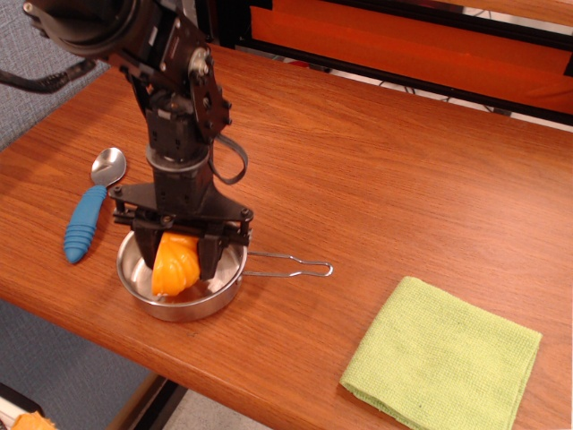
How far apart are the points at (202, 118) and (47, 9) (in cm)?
12.0
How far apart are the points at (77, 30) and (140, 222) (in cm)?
18.2
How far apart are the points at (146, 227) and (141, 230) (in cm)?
0.4
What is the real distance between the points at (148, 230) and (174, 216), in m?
0.03
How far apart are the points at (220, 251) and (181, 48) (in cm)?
15.8
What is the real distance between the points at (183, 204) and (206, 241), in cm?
3.3
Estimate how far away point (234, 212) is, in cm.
37.7
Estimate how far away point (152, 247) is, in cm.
39.6
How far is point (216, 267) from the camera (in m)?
0.40
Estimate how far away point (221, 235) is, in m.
0.38
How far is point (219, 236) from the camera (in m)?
0.38
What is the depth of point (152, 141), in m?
0.34
